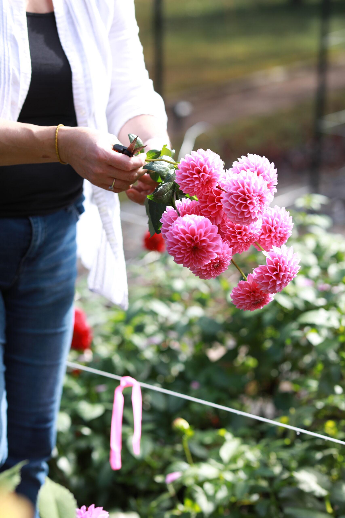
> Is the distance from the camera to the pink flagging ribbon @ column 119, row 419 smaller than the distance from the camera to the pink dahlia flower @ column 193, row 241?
no
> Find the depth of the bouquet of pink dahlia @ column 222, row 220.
1.34 m
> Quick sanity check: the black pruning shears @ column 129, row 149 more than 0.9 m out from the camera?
yes
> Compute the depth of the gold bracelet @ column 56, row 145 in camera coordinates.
1.43 m
